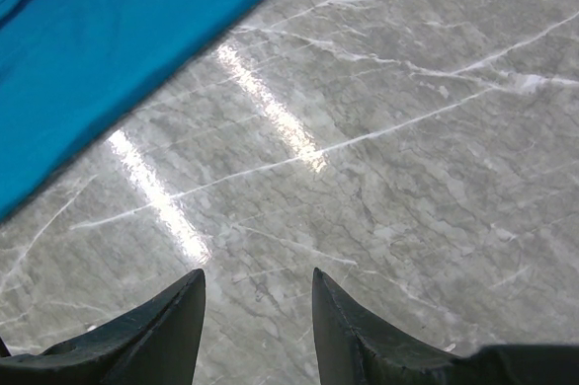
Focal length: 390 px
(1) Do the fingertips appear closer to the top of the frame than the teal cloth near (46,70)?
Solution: no
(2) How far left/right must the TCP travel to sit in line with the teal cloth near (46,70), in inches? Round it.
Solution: left by 7
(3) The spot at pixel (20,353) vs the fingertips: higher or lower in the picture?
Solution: lower
